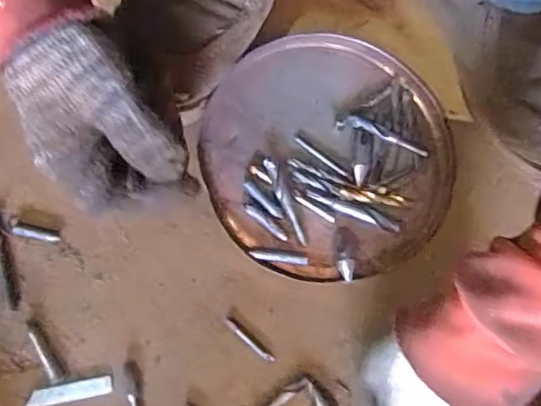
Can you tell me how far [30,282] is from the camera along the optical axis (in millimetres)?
425

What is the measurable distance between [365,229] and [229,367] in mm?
152

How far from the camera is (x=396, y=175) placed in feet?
1.51

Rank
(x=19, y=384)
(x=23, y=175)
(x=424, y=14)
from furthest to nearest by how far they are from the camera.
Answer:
(x=424, y=14) > (x=23, y=175) > (x=19, y=384)

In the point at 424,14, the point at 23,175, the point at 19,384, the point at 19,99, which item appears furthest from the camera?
the point at 424,14

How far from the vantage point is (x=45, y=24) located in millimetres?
308

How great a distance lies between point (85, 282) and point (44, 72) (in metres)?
0.18

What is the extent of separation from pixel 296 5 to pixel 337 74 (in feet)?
0.28

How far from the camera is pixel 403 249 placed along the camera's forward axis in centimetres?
44.7

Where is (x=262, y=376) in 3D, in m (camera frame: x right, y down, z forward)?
(-0.006, 0.131, 0.418)

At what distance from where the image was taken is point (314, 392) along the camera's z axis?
409 millimetres

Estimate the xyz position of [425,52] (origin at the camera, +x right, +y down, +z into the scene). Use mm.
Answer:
(142, -137, 510)

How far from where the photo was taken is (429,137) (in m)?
0.47

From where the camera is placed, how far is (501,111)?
0.44 metres

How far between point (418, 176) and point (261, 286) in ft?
0.52

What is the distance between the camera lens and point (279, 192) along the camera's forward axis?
0.44m

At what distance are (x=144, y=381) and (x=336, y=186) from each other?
0.696 ft

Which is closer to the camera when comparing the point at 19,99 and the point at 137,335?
the point at 19,99

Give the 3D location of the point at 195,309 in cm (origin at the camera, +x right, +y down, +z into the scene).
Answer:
(-5.8, 8.2, 42.9)

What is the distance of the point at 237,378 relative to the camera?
41.7 centimetres

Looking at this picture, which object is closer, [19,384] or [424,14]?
[19,384]

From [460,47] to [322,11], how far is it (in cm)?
13.2

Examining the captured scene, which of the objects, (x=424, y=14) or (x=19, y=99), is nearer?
(x=19, y=99)
